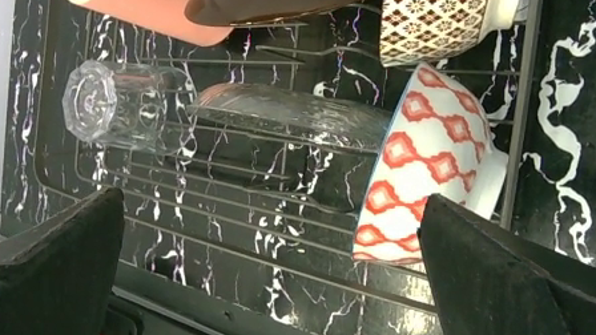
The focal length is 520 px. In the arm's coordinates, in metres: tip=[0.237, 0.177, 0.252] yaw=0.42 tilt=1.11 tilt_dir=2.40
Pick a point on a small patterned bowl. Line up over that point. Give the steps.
Small patterned bowl: pixel (427, 165)
Going straight down, the gripper lands at: (504, 192)
Offset right in the picture ≈ 0.001 m
Offset up in the picture ≈ 0.014 m
Picture right, in the arm's axes = (cos(yaw), sin(yaw)) = (cos(0.42), sin(0.42)) = (0.913, 0.408)
Picture up, in the arm's axes = (-sin(yaw), cos(yaw)) = (-0.408, 0.913)
Move = offset right × picture right + offset up × picture up = 0.001 × (0.913, 0.408) + 0.014 × (-0.408, 0.913) = (-0.005, 0.013) m
Target = tip + move = (0.237, 0.177) + (-0.005, 0.013) = (0.232, 0.190) m
Length of the move = √((-0.005)² + 0.013²) = 0.014 m
Lined up before moving (within 0.02 m)? 0.014 < 0.02, so yes
